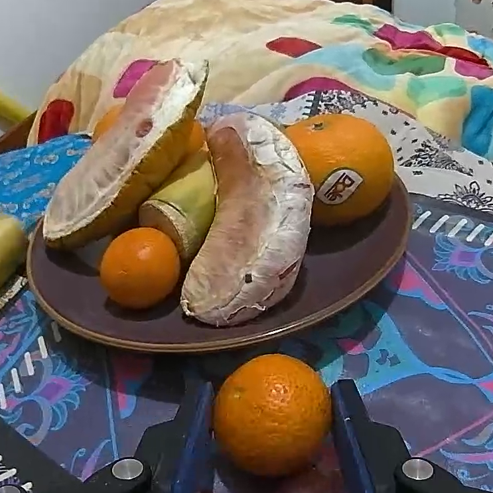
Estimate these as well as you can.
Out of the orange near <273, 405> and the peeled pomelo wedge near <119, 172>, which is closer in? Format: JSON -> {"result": "orange"}
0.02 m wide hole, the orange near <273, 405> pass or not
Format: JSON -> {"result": false}
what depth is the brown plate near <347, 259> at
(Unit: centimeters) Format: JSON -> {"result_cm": 17.6}
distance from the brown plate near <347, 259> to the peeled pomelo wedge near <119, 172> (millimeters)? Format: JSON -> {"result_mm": 108}
